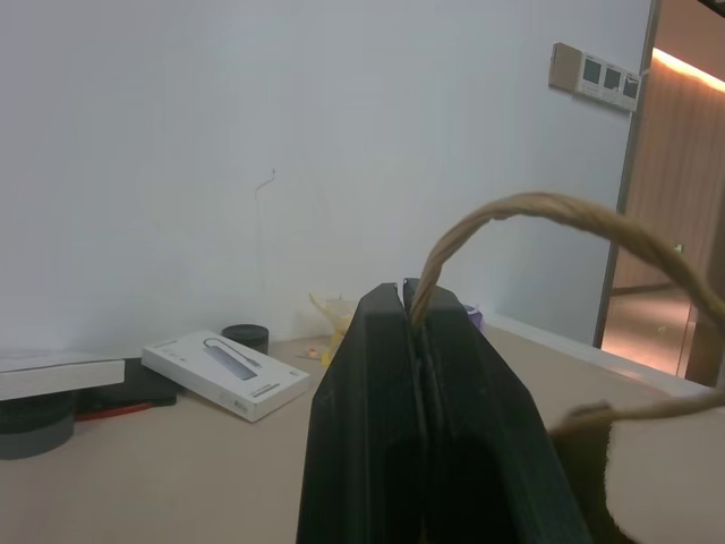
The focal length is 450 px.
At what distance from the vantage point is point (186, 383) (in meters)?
0.499

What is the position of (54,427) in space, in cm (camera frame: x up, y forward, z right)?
(-14.1, 39.3, -27.4)

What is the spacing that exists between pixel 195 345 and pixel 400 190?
0.428 meters

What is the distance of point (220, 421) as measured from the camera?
0.462 m

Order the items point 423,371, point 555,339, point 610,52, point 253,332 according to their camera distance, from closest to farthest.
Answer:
point 423,371, point 253,332, point 555,339, point 610,52

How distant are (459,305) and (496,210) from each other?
0.019 meters

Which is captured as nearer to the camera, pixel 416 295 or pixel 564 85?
pixel 416 295

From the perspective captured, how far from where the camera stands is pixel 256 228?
0.655 m

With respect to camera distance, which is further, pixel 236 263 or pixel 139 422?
pixel 236 263

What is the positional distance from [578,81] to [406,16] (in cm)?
50.0

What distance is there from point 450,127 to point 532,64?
0.263 m

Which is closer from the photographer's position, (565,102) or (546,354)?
(546,354)

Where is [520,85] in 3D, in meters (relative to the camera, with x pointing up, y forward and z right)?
(0.376, 0.903, 0.320)

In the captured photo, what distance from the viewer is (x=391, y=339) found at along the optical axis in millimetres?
71

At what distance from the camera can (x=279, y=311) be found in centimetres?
69.4

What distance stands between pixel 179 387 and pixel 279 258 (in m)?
0.243

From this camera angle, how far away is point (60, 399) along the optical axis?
0.415 m

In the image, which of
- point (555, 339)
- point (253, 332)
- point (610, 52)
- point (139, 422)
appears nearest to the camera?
point (139, 422)

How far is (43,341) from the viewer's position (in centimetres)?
52.7

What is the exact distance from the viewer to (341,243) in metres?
0.739

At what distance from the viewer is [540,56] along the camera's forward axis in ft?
3.028

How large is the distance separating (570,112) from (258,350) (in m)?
0.864

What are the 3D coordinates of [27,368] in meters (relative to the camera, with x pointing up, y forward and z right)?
(-0.090, 0.404, -0.306)
